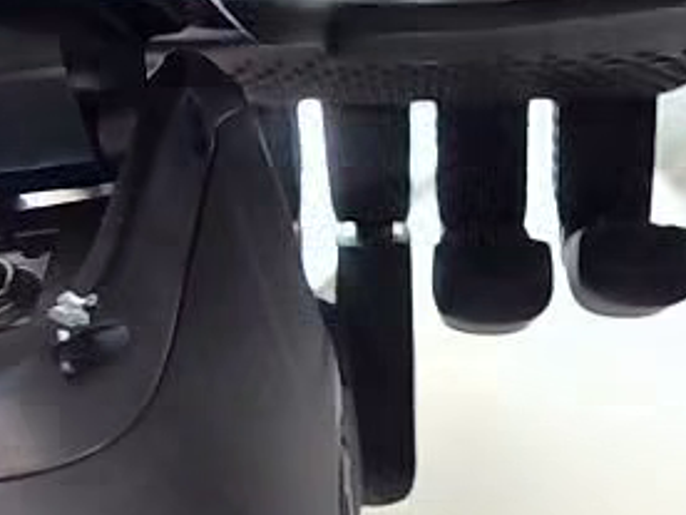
### Tell me how far into the scene the surface at (3, 473) sits, measured from the camera. Use inches.
about 2.1 inches

### How far back from the lens is the surface at (264, 230) (inches)?
about 2.7 inches

### What's the z-distance of the surface at (672, 471) from the camera (inches)?
about 36.6 inches

### Please tell me the depth of the surface at (214, 128) as seen from the camera. Use inches.
about 2.5 inches

